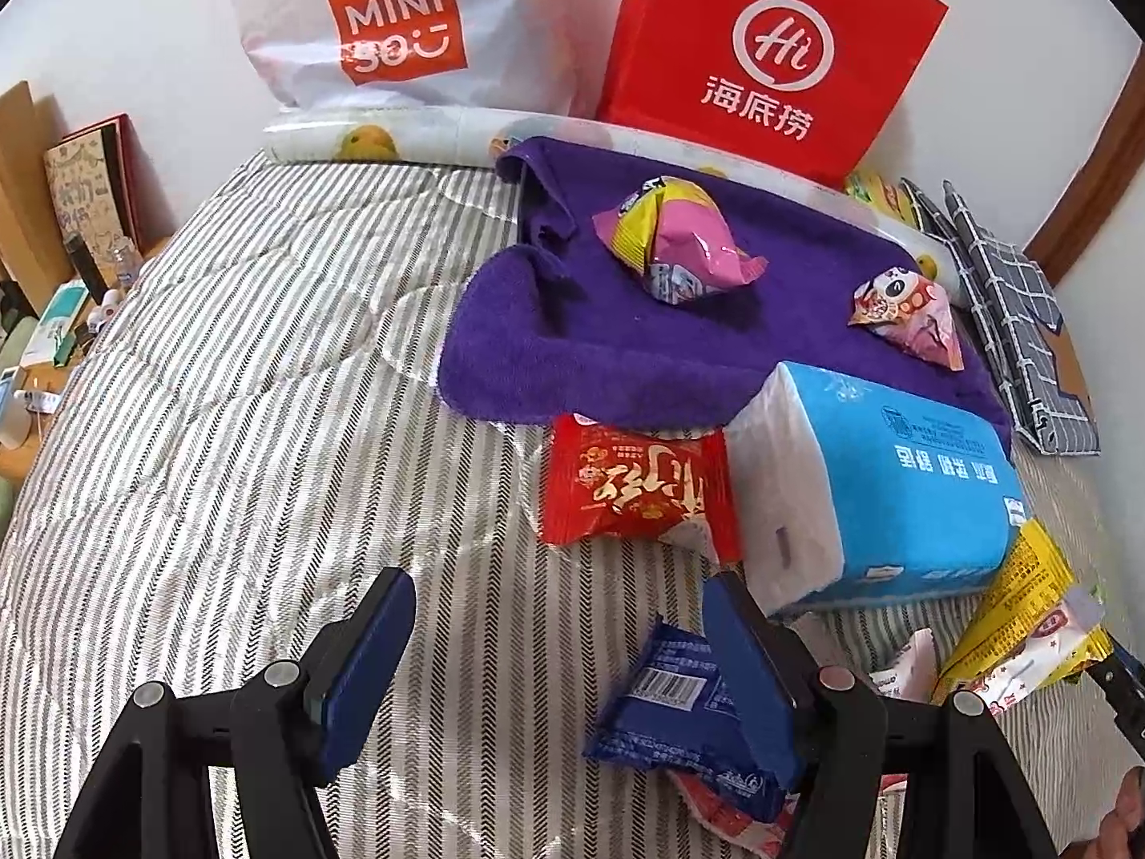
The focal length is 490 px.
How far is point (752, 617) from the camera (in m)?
0.09
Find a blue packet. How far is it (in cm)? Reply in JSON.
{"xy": [671, 715], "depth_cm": 12.5}
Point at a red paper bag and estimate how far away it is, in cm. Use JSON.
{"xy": [747, 68], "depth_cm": 27.7}
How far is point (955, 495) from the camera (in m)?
0.15
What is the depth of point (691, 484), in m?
0.17
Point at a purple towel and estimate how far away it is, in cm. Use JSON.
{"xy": [622, 369], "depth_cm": 18.0}
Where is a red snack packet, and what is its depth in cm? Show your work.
Pixel: (614, 484)
Opposite edges: (547, 479), (731, 498)
Size in pixels = √((731 - 547)² + (498 - 479)²) = 185 px
Real size ≈ 7.0 cm
Depth = focal length × real size / size in pixels = 490 × 7.0 / 185 = 18.5 cm
